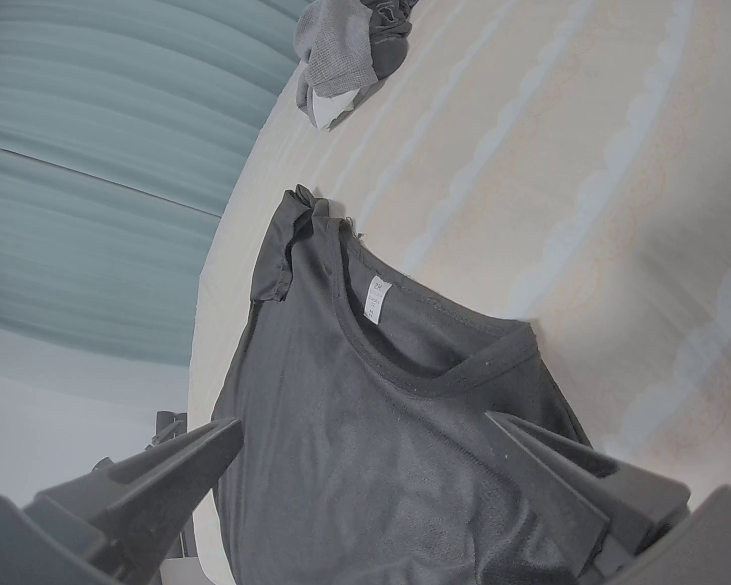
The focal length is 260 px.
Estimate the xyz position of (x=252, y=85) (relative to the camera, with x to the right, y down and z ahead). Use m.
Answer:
(-0.569, -1.059, 1.058)

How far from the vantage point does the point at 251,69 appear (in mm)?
1002

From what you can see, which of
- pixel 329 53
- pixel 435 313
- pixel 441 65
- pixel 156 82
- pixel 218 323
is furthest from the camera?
pixel 156 82

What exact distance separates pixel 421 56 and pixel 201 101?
137.5 cm

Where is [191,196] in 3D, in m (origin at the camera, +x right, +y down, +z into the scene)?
(-1.000, -0.551, 1.283)

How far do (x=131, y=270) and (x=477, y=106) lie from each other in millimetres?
2036

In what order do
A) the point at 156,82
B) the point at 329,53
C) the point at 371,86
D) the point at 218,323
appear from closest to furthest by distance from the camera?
the point at 329,53
the point at 371,86
the point at 218,323
the point at 156,82

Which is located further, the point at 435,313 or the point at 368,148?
the point at 368,148

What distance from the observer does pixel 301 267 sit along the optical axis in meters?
0.283

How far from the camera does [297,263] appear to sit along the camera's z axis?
289mm

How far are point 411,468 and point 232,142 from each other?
1588 millimetres

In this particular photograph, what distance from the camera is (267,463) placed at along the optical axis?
0.262m

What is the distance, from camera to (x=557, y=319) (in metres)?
0.104

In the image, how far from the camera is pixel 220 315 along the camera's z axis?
2.036 feet

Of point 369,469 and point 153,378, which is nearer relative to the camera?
point 369,469

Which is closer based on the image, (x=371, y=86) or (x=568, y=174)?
(x=568, y=174)

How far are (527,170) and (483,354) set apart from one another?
10.5cm

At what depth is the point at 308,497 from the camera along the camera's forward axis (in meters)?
0.195

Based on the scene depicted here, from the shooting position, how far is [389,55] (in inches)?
9.58

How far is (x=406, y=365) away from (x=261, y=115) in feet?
5.011

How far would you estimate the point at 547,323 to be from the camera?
107 millimetres

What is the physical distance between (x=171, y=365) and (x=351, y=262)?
2.699 meters

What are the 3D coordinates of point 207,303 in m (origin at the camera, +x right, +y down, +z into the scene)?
(-0.584, 0.040, 0.876)
